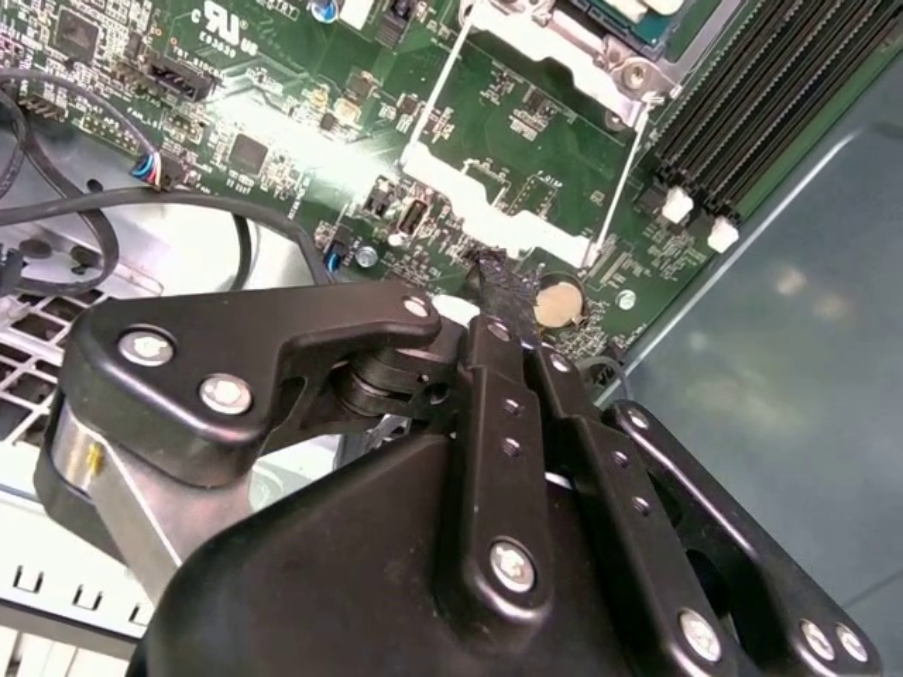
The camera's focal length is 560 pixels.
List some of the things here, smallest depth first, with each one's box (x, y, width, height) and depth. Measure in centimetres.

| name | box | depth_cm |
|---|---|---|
| black memory slot | [725, 1, 178, 205] | 16.5 |
| black memory slot | [680, 0, 165, 185] | 16.7 |
| gray cable | [0, 69, 158, 86] | 17.1 |
| black memory slot | [656, 0, 143, 164] | 17.5 |
| black memory slot | [698, 0, 177, 195] | 17.6 |
| green motherboard | [0, 0, 900, 357] | 18.2 |
| gray cable | [17, 124, 103, 172] | 19.0 |
| gray cable | [0, 188, 334, 97] | 19.1 |
| gray cable | [576, 355, 59, 46] | 21.9 |

